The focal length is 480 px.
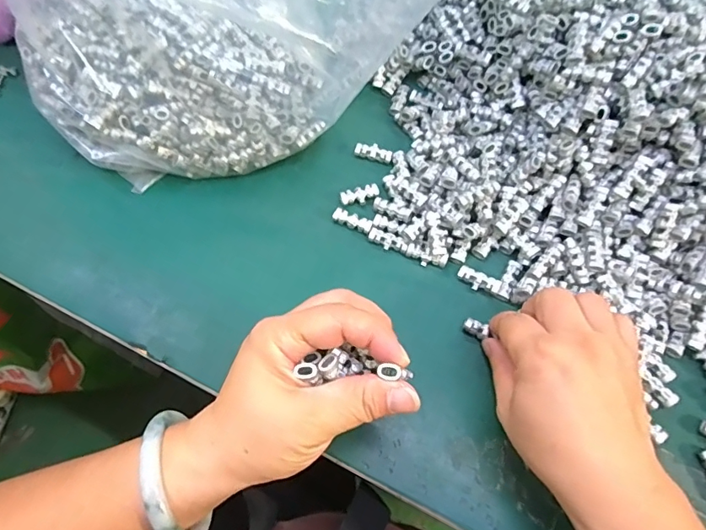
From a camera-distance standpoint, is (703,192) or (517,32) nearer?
(703,192)

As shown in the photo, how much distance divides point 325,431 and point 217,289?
153 millimetres

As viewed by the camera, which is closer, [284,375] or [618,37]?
[284,375]

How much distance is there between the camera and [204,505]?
22.6cm

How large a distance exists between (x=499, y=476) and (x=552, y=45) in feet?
0.99

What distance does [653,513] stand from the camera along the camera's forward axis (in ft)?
0.73

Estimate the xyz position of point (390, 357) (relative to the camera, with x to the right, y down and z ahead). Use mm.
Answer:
(18, 44, 226)

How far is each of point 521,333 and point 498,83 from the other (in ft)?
0.70

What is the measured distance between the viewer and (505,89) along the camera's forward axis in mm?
377

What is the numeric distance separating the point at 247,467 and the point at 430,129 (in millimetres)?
293

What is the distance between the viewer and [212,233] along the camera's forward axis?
356mm

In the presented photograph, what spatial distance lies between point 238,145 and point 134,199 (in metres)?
0.09

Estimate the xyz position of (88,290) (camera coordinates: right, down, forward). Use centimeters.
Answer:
(-18.9, 1.8, 33.1)

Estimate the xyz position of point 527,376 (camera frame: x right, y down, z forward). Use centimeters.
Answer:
(9.1, 5.9, 25.4)

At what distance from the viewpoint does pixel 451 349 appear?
0.32m

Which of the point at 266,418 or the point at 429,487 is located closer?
the point at 266,418

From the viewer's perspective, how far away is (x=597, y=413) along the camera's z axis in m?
0.24

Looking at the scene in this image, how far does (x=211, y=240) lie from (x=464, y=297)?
190 millimetres

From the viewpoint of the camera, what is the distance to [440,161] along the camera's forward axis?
0.37 m

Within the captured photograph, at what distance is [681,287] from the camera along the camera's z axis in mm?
323

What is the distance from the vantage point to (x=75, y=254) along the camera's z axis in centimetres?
34.1

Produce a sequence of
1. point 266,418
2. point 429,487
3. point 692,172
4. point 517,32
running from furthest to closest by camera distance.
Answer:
1. point 517,32
2. point 692,172
3. point 429,487
4. point 266,418

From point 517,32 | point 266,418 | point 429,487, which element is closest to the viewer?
point 266,418
